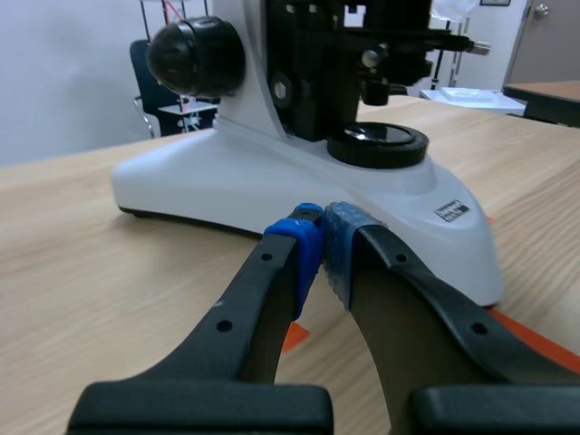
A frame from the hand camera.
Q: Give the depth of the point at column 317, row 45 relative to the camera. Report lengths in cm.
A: 20.8 cm
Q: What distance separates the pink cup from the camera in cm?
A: I can't answer that: there isn't a pink cup in the photo.
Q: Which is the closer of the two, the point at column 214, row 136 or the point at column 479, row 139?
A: The point at column 214, row 136
